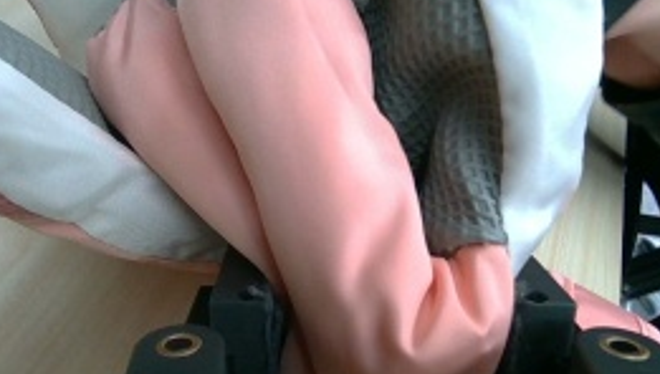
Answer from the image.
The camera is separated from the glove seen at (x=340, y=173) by 0.070 meters.
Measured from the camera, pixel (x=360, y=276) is 0.070 meters away.
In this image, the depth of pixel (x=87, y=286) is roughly 0.142 meters.
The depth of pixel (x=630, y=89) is 0.238 meters.
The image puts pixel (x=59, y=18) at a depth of 0.087 meters.
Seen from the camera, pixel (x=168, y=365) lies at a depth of 0.064 meters.
